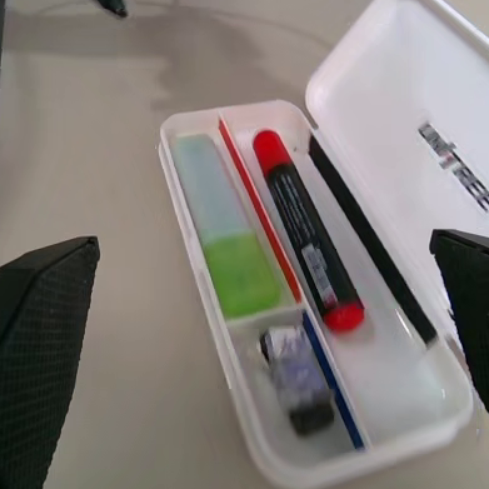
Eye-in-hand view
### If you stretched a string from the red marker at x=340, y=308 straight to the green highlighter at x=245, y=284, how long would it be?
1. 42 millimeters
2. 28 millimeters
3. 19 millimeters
1.

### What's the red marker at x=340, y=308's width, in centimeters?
1.6 centimeters

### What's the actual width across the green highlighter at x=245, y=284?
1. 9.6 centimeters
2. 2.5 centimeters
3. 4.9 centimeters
2.

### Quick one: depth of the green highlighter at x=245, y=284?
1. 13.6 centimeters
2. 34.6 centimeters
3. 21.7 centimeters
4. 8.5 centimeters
3.

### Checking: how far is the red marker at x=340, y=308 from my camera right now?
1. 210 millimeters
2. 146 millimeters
1.

